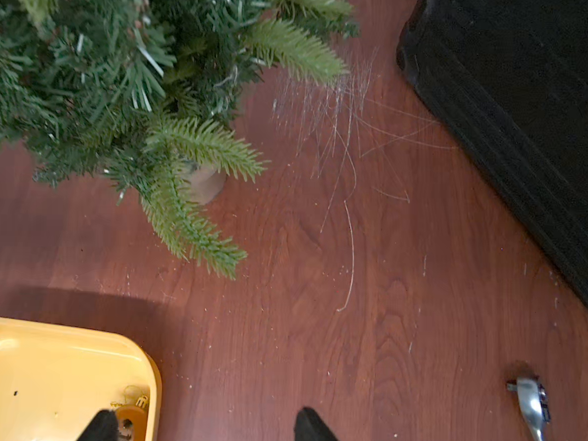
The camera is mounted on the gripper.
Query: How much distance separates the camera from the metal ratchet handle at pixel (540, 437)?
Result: 343 millimeters
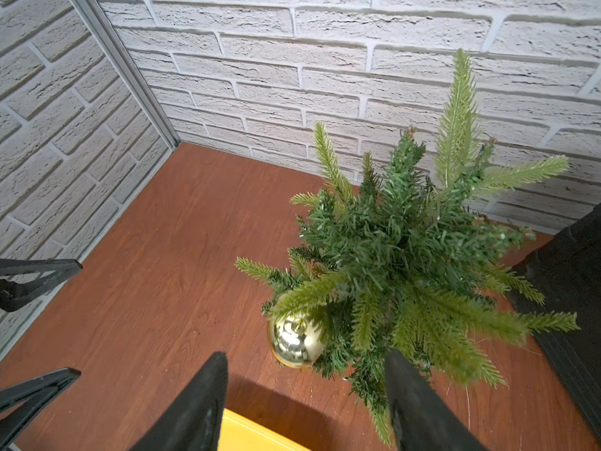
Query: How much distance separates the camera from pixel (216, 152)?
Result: 748 millimeters
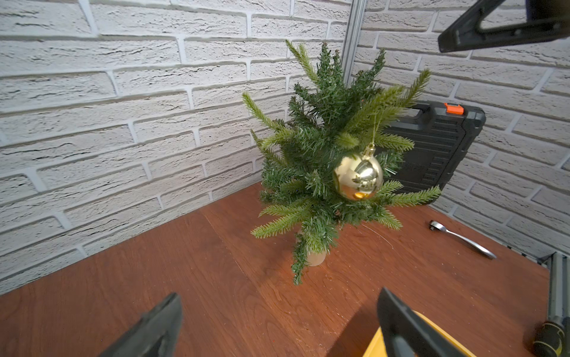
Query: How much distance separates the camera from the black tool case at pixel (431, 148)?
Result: 563 millimeters
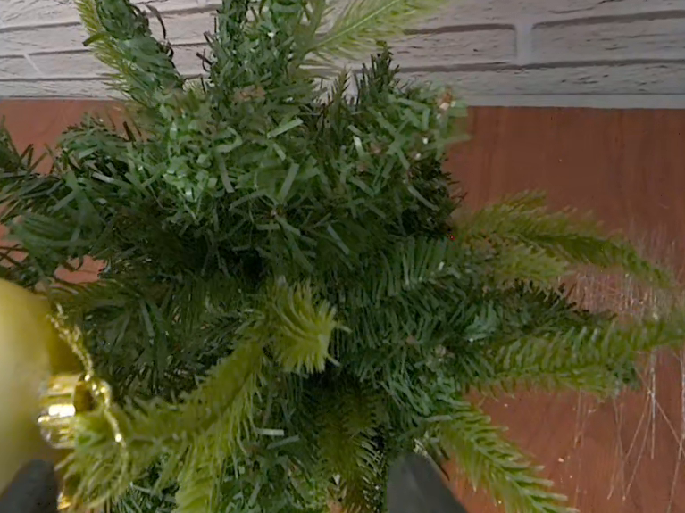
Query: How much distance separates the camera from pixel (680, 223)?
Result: 490 millimeters
